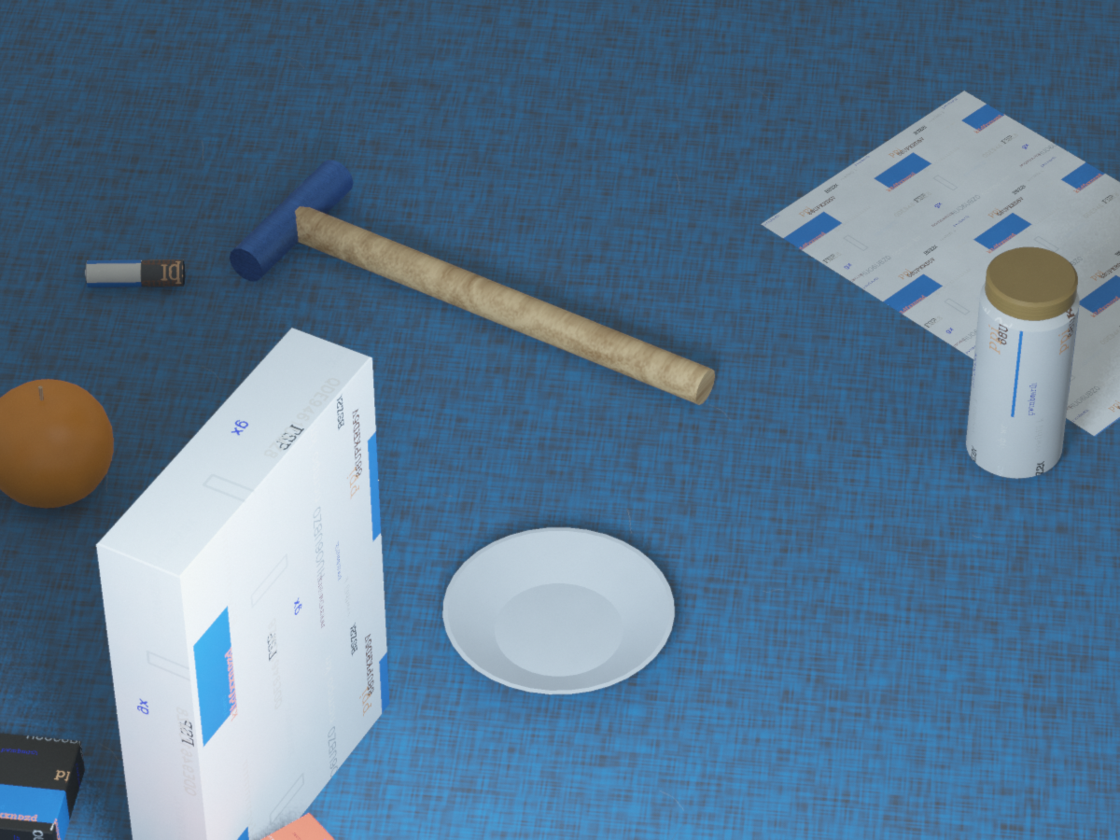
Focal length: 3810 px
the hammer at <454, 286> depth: 2.53 meters.
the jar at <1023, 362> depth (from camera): 2.35 meters.
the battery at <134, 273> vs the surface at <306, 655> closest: The surface at <306, 655>.
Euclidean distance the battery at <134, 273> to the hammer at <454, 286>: 0.22 meters.
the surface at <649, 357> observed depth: 2.48 meters.
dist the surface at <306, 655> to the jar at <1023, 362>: 0.50 meters.
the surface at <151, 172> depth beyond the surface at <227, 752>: 0.56 meters.
